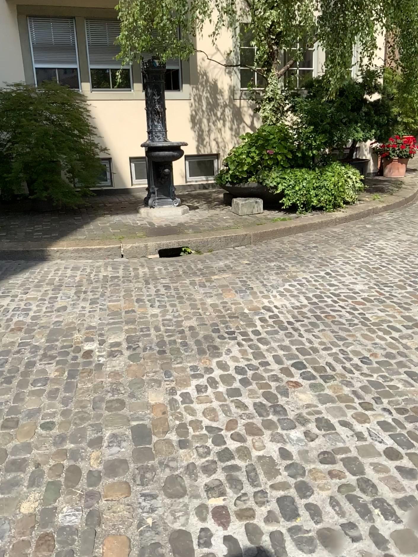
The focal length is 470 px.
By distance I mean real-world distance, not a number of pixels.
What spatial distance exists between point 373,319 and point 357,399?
111cm

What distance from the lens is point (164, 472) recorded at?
1.89 m

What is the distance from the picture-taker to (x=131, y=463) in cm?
194

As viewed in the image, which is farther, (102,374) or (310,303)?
(310,303)

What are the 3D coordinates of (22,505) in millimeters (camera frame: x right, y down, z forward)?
(-685, 833, 1734)

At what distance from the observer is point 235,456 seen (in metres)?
1.97

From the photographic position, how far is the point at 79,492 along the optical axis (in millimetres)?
1790

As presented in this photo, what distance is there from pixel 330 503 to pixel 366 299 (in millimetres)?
2291

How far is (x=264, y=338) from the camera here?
3068 mm

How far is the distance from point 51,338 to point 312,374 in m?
1.71

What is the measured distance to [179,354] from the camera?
289cm

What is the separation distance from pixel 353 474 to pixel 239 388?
78 cm

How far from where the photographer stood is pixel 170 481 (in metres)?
1.84

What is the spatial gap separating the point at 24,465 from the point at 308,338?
71.6 inches

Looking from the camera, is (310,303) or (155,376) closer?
(155,376)

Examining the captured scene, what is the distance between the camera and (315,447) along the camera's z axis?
2019 millimetres

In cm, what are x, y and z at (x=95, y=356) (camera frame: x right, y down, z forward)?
(-69, 48, 286)

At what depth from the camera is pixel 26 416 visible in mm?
2271

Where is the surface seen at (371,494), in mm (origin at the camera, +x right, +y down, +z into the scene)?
(605, 808, 1767)

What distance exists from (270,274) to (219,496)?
9.73 feet
